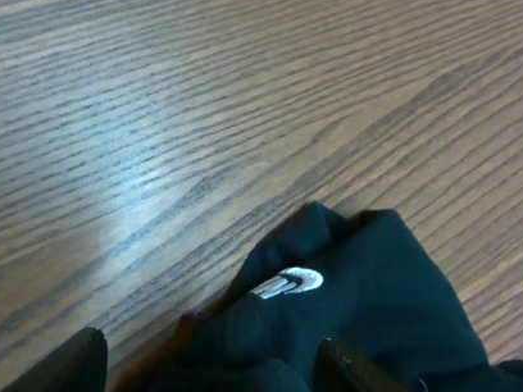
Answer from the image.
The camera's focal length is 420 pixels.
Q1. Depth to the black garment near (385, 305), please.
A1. Around 20.7 cm

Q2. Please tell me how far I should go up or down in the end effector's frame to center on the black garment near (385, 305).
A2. 6.4 cm down

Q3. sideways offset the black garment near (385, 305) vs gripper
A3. 8.6 cm to the right

